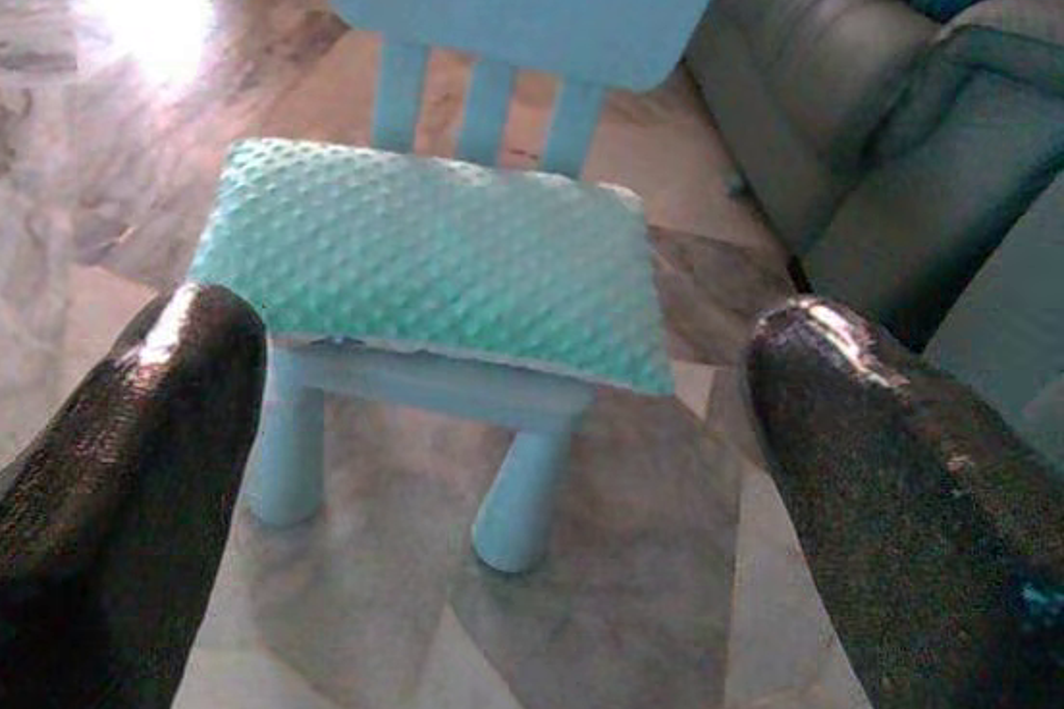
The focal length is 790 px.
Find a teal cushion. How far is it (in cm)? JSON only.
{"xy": [384, 249], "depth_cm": 68.5}
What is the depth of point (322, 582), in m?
0.859
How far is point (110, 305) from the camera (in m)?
1.071
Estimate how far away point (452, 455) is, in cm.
99.1
